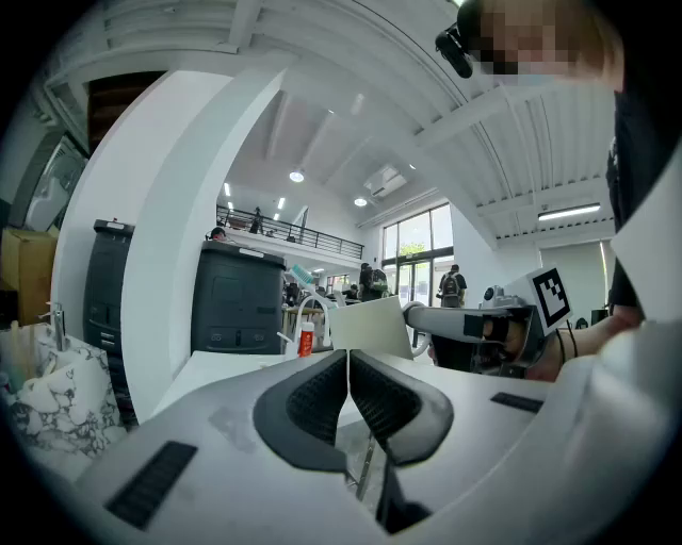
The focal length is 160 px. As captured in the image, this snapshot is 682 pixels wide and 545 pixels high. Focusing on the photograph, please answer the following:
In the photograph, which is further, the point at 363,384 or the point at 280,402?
the point at 363,384

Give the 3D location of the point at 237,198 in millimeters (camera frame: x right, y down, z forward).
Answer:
(-4023, -2768, 5123)

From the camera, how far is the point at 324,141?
404.7 centimetres

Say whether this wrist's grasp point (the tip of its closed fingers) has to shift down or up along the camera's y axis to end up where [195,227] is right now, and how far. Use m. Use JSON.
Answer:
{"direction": "up", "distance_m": 0.225}

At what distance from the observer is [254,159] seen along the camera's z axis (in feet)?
14.795

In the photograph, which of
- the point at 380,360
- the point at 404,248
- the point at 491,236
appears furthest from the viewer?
the point at 404,248

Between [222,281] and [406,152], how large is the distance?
198.3 cm

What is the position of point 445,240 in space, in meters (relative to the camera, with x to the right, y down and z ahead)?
(3.394, -1.055, 4.788)

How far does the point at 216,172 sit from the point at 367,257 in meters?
7.276

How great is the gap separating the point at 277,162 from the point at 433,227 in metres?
6.037

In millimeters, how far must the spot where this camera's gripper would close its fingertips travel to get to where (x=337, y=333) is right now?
60

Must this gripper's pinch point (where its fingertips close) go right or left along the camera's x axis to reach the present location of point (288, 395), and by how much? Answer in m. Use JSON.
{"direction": "left", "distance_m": 0.034}

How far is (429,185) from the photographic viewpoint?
4.615m

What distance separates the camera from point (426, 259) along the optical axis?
5359mm

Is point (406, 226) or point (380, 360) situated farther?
point (406, 226)

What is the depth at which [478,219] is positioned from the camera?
2480 mm

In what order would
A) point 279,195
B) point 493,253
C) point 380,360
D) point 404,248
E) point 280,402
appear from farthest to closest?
point 404,248, point 279,195, point 493,253, point 380,360, point 280,402

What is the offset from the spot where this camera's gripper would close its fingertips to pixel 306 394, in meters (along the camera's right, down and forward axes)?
(-0.028, 0.011, -0.039)

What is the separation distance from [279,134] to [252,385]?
592.6cm

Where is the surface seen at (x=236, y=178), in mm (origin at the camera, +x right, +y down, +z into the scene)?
(-3840, -3340, 4639)

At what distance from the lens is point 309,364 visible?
0.089 m

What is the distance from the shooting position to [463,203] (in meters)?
2.127

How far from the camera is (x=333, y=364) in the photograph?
92 mm

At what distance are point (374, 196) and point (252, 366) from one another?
20.658 ft

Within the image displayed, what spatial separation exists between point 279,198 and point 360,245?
4.175 meters

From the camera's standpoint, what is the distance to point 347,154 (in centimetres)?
450.0

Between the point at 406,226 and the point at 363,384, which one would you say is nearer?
the point at 363,384
